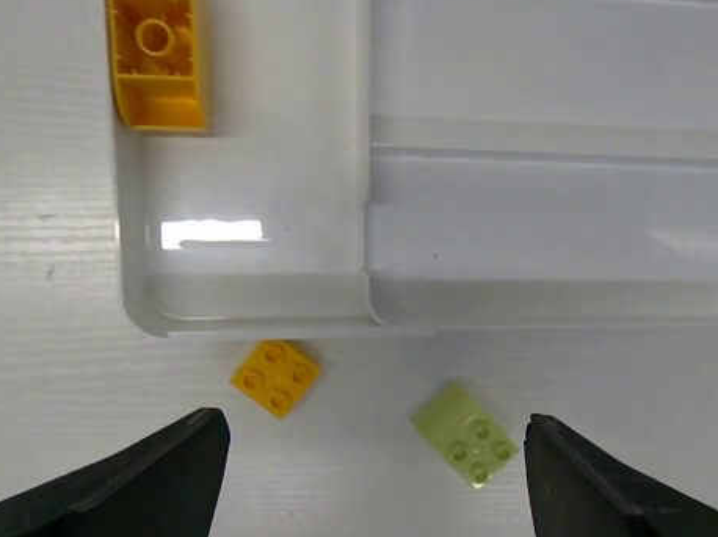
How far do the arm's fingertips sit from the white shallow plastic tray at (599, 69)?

0.245 m

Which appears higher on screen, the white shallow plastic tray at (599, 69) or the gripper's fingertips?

the white shallow plastic tray at (599, 69)

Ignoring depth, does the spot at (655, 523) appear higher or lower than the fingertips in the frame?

lower

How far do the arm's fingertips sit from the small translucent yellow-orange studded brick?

0.152 m

